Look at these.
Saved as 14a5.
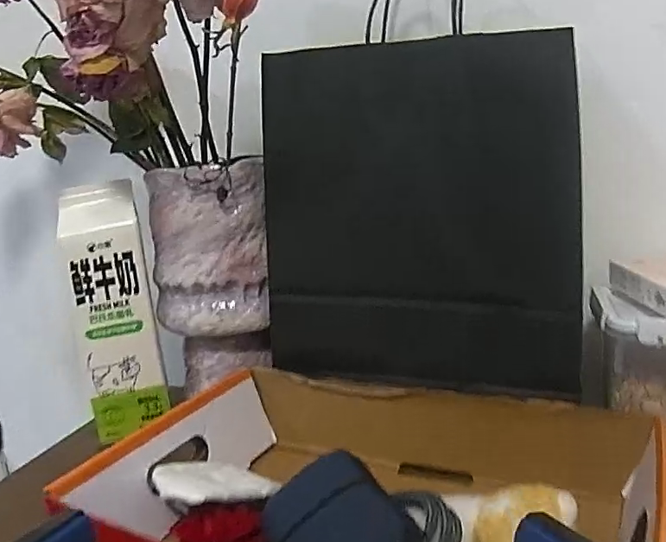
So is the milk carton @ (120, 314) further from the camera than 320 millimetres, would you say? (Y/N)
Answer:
Y
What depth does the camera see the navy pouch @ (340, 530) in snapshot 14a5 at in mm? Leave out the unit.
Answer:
298
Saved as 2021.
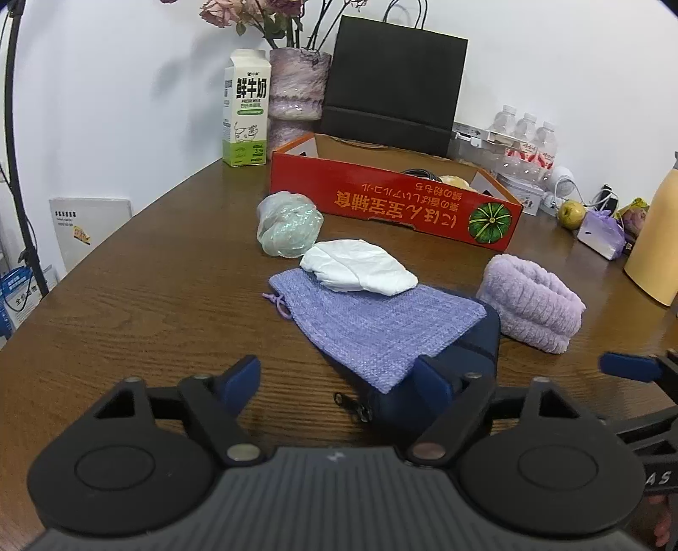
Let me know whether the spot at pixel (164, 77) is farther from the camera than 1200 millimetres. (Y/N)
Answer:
N
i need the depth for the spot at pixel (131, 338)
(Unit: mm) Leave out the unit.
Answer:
184
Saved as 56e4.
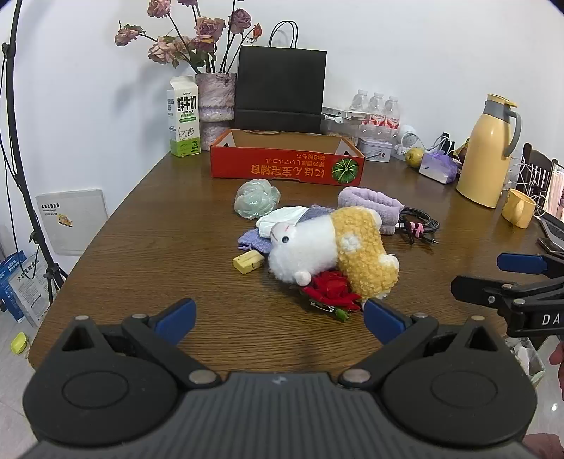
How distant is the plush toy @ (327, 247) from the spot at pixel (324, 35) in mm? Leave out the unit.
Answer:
795
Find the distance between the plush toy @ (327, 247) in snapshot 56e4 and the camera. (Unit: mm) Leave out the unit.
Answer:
246
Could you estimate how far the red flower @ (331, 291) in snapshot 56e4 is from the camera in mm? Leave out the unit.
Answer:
241
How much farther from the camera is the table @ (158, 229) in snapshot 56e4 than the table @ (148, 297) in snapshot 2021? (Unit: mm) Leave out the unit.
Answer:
145
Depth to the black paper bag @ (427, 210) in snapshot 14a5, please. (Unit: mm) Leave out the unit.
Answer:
470
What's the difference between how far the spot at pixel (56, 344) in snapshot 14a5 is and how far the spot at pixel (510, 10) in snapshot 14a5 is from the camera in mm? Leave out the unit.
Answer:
267
